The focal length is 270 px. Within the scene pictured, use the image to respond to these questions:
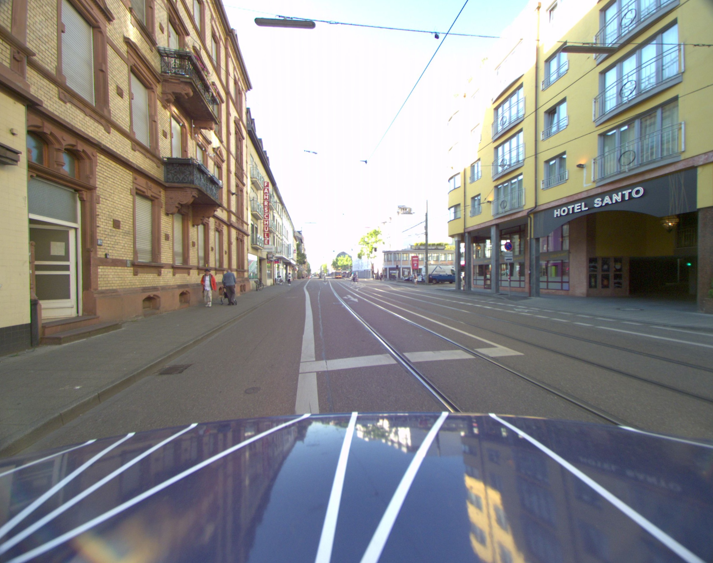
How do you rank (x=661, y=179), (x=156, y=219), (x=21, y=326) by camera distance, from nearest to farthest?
(x=21, y=326), (x=156, y=219), (x=661, y=179)

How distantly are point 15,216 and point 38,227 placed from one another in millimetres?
895

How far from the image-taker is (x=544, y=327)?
8177mm

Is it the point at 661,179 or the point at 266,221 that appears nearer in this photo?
the point at 661,179

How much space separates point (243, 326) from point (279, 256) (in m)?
27.4

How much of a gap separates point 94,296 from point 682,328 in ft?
52.5

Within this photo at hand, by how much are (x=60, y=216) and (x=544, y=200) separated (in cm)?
1930

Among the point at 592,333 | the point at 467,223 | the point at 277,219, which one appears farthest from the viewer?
the point at 277,219

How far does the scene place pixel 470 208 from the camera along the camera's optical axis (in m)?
21.7

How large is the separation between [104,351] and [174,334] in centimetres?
171

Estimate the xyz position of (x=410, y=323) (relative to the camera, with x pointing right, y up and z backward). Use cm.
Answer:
(175, -138, -874)

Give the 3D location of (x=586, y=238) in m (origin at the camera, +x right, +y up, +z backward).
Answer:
(13.21, 2.44, -15.41)

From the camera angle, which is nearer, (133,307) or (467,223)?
(133,307)

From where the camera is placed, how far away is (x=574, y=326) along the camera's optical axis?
8.41m

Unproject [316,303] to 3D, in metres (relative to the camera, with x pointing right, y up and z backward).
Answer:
(-2.34, -1.25, -15.45)

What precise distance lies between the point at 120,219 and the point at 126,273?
151 cm

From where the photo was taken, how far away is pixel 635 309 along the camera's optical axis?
10.9m

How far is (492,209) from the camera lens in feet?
62.1

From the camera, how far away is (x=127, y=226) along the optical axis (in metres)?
7.69

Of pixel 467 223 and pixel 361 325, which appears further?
pixel 467 223

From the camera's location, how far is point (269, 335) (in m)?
7.52

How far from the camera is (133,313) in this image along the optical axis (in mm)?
7787

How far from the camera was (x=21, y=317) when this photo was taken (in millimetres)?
4707
